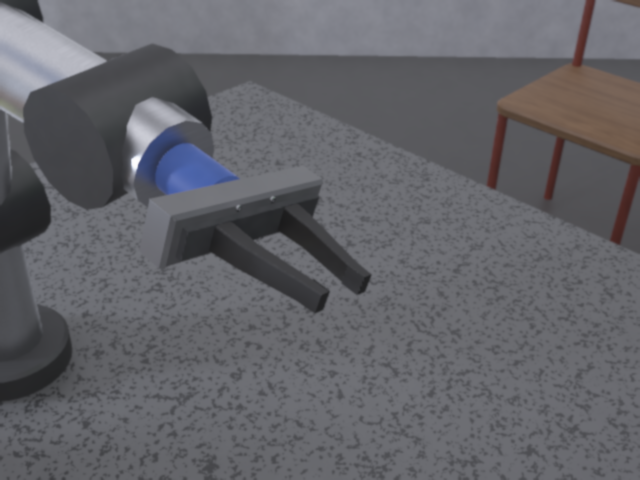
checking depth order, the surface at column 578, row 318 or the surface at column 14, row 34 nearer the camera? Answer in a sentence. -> The nearer to the camera, of the surface at column 578, row 318 and the surface at column 14, row 34, is the surface at column 14, row 34.
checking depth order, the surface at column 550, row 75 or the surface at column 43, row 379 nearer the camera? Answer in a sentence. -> The nearer to the camera, of the surface at column 550, row 75 and the surface at column 43, row 379, is the surface at column 43, row 379.
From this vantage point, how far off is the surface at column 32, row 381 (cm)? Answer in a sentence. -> The surface at column 32, row 381 appears at a camera distance of 84.7 cm.
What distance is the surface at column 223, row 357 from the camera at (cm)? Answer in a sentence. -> Looking through the camera, the surface at column 223, row 357 is about 91.2 cm away.
